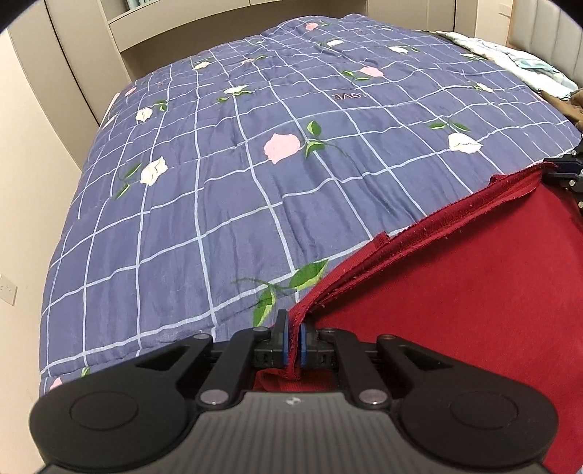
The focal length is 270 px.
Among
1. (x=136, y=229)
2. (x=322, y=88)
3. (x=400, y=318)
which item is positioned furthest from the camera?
(x=322, y=88)

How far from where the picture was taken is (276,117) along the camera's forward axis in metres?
0.317

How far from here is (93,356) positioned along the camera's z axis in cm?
16.4

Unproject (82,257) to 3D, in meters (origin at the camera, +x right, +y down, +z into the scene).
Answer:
(-0.228, 0.006, 0.226)

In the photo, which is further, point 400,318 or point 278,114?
point 278,114

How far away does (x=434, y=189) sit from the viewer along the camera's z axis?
0.223 metres

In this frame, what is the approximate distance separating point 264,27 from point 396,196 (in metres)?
1.455

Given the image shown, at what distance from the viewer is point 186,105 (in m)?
0.395

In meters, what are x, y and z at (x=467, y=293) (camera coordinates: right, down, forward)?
(0.119, 0.028, 0.156)

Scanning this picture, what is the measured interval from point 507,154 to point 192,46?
1491 mm

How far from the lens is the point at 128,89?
1.957 ft

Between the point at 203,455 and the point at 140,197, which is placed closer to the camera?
the point at 203,455

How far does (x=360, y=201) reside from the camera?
0.720 ft

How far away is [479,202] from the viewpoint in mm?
181

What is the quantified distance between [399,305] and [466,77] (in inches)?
19.97

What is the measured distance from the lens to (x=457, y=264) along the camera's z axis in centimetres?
17.0

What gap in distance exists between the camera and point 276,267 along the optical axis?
0.635ft

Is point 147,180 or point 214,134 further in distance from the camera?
point 214,134

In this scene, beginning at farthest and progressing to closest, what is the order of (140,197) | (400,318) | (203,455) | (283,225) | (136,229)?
(140,197) > (136,229) > (283,225) > (400,318) > (203,455)

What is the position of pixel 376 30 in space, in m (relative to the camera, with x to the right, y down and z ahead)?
(0.244, -0.661, 0.577)

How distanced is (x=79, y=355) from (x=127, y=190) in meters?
0.200

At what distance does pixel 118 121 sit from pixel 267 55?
37.0 centimetres

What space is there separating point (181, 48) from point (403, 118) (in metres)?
1.372
